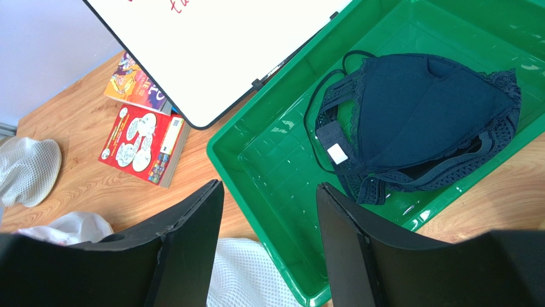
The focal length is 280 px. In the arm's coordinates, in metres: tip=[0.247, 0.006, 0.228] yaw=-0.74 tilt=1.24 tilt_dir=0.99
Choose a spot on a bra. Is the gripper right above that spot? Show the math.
Bra: pixel (428, 109)
Where the gripper would land: (344, 217)
Gap right in the image ≈ 0.106 m
Gap up in the image ≈ 0.100 m
Image right, in the arm's axes = (cos(yaw), sin(yaw)) = (cos(-0.74), sin(-0.74)) = (0.738, -0.674)
Image up, in the arm's axes = (-sin(yaw), cos(yaw)) = (0.674, 0.738)
Move = gap right × image right + gap up × image up = 0.106 × (0.738, -0.674) + 0.100 × (0.674, 0.738) = (0.146, 0.002) m
Target = tip + move = (0.247, 0.006) + (0.146, 0.002) = (0.393, 0.008) m
Length of the move = √(0.146² + 0.002²) = 0.146 m
Lined up (within 0.02 m)? 0.146 ≥ 0.02, so no
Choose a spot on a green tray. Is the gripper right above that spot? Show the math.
Green tray: pixel (282, 166)
Where the gripper would land: (344, 217)
Gap right in the image ≈ -0.081 m
Gap up in the image ≈ 0.074 m
Image right, in the arm's axes = (cos(yaw), sin(yaw)) = (cos(-0.74), sin(-0.74)) = (0.738, -0.674)
Image up, in the arm's axes = (-sin(yaw), cos(yaw)) = (0.674, 0.738)
Move = gap right × image right + gap up × image up = -0.081 × (0.738, -0.674) + 0.074 × (0.674, 0.738) = (-0.010, 0.109) m
Target = tip + move = (0.247, 0.006) + (-0.010, 0.109) = (0.237, 0.115) m
Length of the move = √((-0.010)² + 0.109²) = 0.109 m
Lined up (within 0.02 m)? 0.109 ≥ 0.02, so no
